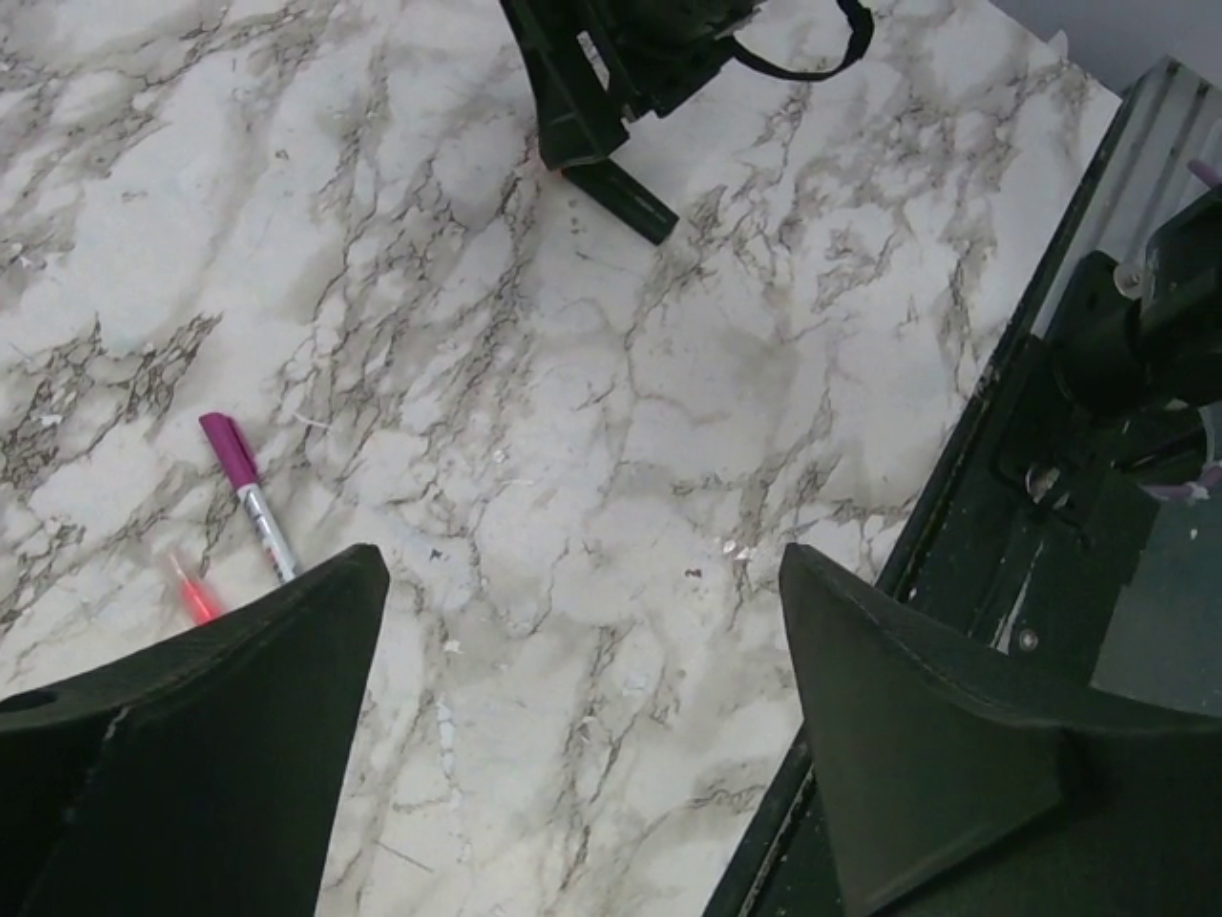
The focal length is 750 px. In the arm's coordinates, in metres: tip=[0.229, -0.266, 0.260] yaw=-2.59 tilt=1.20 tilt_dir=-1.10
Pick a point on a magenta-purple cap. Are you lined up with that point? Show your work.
Magenta-purple cap: at (235, 457)
Going straight down, the gripper lands at: (507, 654)
Offset right in the picture ≈ -0.136 m
Offset up in the picture ≈ 0.090 m
Picture right, in the arm's axes = (cos(yaw), sin(yaw)) = (cos(-2.59), sin(-2.59)) = (-0.852, -0.524)
Picture up, in the arm's axes = (-sin(yaw), cos(yaw)) = (0.524, -0.852)
Move = offset right · picture right + offset up · picture up = -0.136 · (-0.852, -0.524) + 0.090 · (0.524, -0.852) = (0.163, -0.005) m
Target = tip + move = (0.229, -0.266) + (0.163, -0.005) = (0.392, -0.271) m
Length of the move = √(0.163² + (-0.005)²) = 0.163 m
Lined up (within 0.02 m)? 0.163 ≥ 0.02, so no
